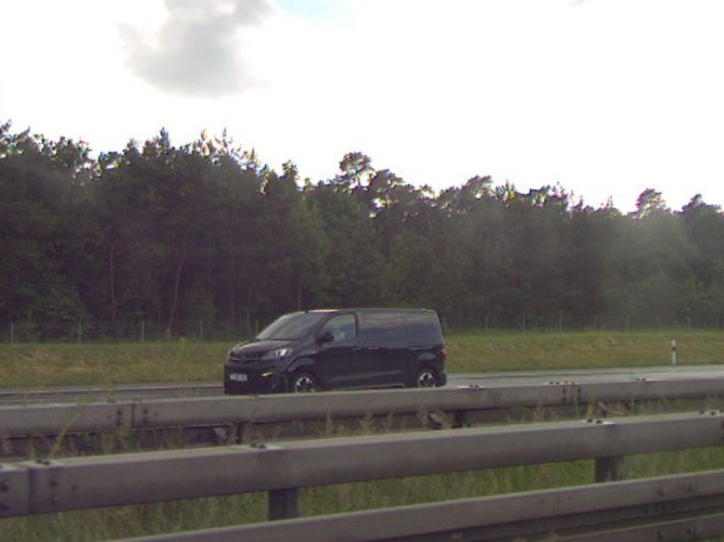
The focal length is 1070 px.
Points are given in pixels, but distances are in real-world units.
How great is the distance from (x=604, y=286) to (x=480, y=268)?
1447 centimetres

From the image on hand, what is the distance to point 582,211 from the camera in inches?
3267

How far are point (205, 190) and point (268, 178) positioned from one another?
19.8 feet

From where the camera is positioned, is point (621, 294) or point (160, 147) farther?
point (621, 294)

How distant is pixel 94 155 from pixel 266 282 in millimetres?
11988

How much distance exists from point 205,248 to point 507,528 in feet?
184

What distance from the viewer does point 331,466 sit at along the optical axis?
423cm

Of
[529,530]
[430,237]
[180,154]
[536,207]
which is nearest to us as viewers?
[529,530]

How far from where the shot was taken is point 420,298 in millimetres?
68859

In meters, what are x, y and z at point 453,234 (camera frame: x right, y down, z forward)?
(5.70, -2.28, 73.80)

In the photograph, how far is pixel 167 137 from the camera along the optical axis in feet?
192

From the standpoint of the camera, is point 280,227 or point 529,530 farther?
point 280,227

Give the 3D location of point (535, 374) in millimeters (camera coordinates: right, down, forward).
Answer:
(1308, 786, 8851)

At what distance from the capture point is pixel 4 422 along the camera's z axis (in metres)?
5.74

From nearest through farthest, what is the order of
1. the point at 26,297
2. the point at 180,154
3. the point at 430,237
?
the point at 26,297 → the point at 180,154 → the point at 430,237

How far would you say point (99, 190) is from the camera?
5675 cm

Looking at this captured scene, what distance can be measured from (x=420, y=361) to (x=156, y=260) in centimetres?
4839

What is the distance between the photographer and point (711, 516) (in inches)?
217

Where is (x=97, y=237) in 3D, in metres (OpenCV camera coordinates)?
(-13.97, -1.70, 55.39)

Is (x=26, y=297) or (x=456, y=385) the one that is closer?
(x=456, y=385)

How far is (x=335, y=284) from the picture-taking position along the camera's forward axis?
218ft

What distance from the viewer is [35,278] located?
53631 millimetres

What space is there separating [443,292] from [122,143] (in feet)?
73.7
